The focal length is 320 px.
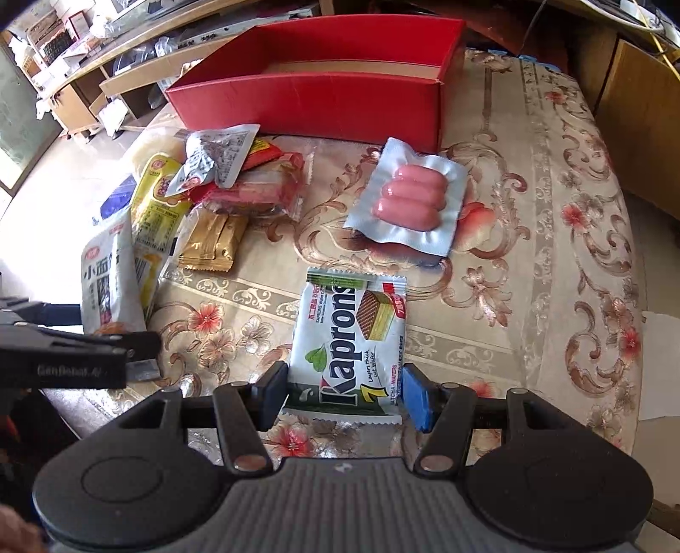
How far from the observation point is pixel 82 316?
0.184m

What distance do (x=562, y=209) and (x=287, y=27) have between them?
1.285ft

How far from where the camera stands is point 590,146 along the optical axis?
20.4 centimetres

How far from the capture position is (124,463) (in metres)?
0.046

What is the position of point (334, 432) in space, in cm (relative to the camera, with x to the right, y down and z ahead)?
(-0.5, 7.5, 16.4)

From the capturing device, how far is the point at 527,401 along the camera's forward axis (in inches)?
3.04

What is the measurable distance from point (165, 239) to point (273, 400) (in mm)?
174

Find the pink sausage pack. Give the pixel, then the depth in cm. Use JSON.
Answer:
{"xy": [408, 204], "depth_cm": 19.8}

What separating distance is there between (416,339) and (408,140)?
154 mm

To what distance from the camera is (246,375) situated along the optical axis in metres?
0.185

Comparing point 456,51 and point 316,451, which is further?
point 456,51

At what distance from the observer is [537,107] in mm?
236

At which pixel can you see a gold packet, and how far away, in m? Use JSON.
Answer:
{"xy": [215, 240], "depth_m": 0.216}

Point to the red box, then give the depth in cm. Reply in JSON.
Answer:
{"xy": [323, 92], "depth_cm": 21.4}

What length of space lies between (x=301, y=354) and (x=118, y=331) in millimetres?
141

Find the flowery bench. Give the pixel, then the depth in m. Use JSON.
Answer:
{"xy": [531, 238], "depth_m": 0.186}

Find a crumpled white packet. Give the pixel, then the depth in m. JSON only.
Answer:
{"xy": [217, 160], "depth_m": 0.200}

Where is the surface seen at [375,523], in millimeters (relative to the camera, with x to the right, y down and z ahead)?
(5, 37, 41)

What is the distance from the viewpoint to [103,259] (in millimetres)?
191

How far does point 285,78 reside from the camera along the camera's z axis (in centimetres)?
20.8

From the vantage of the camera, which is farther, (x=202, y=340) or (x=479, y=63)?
(x=479, y=63)

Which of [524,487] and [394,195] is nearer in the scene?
[524,487]

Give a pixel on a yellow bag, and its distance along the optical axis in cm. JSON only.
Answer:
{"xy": [157, 204], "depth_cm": 21.3}
